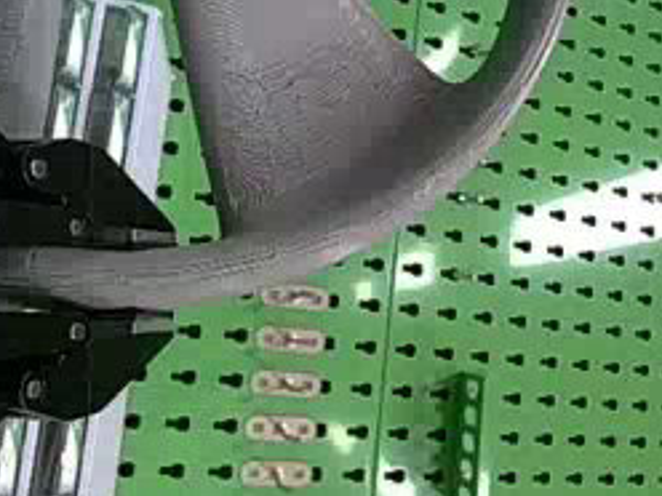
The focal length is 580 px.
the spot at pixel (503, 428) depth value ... 70.0 centimetres
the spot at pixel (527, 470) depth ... 69.8 centimetres
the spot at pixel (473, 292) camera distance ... 71.8 centimetres
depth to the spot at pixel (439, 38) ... 75.6 centimetres
